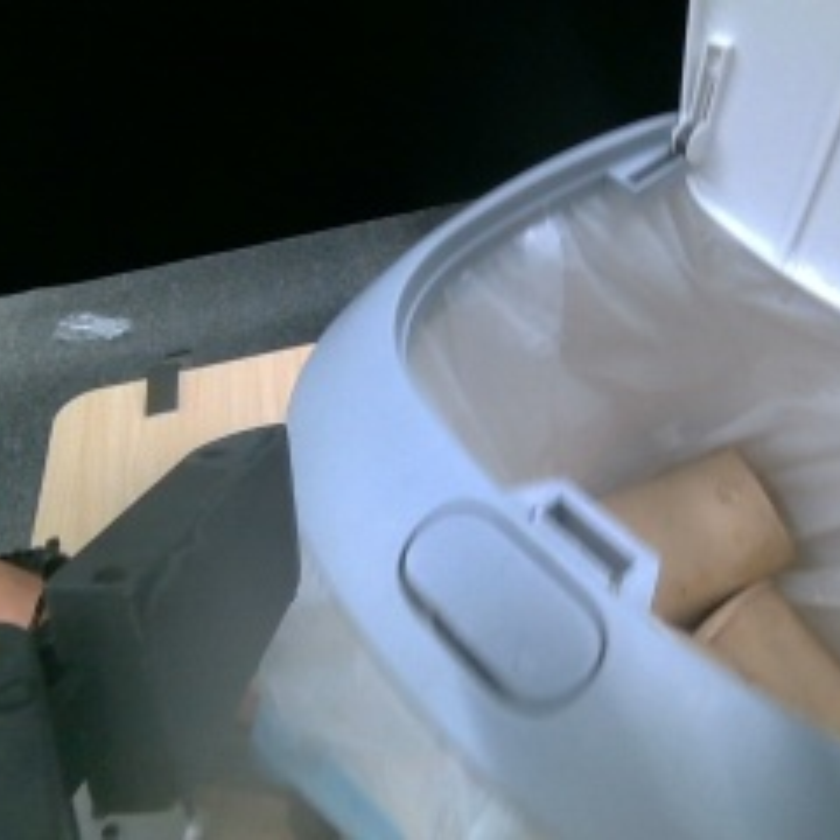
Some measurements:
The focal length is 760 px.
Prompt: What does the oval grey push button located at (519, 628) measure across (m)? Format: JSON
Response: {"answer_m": 0.020}

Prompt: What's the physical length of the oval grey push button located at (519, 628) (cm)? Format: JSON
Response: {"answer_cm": 4.1}

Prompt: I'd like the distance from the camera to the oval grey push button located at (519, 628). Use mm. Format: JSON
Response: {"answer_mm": 128}

